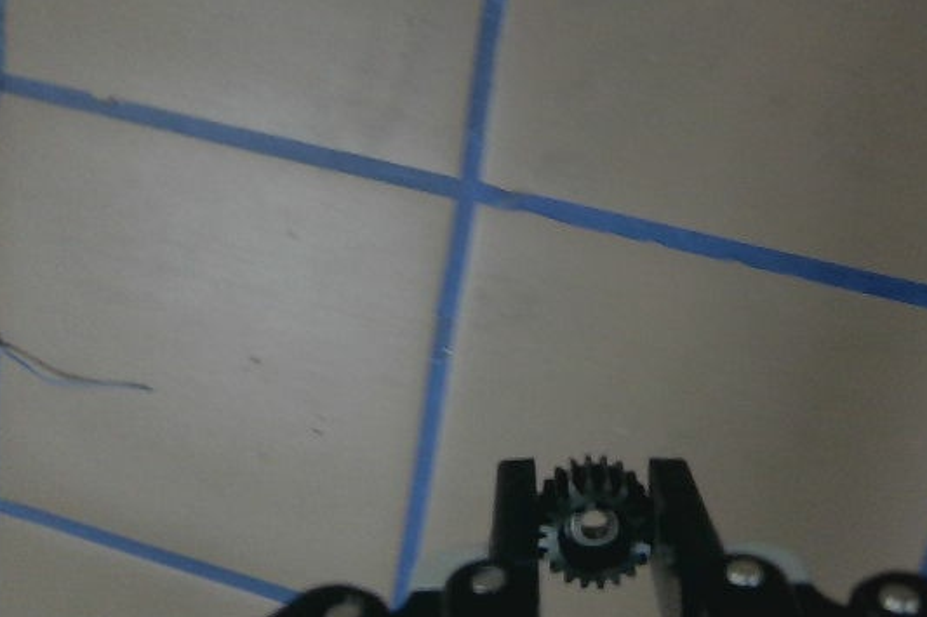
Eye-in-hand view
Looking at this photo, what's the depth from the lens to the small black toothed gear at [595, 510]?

0.141 m.

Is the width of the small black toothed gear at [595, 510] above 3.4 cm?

No.

